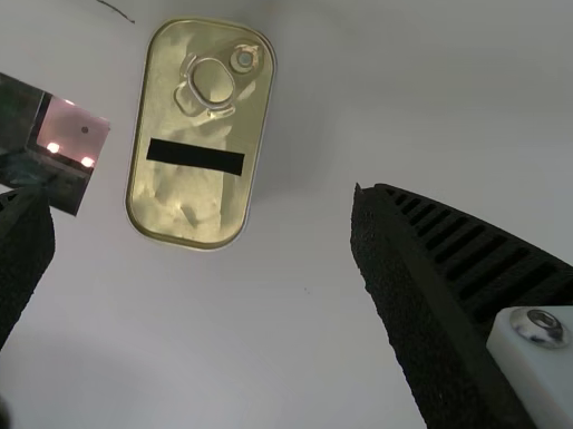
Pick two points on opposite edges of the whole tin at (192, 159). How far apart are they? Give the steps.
Physical size ≈ 10.6 cm
Opposite edges: (177, 244), (218, 20)
Size in pixels = √((218 − 177)² + (244 − 20)²) = 228 px
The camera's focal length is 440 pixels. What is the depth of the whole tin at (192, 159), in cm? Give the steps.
Depth = focal length × physical size ÷ size in pixels = 440 × 10.6 ÷ 228 = 20.5 cm
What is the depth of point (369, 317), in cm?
25.7
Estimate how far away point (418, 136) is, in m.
0.240
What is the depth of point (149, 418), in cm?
27.3
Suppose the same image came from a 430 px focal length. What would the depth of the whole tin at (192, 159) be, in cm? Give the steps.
Depth = focal length × physical size ÷ size in pixels = 430 × 10.6 ÷ 228 = 20.0 cm
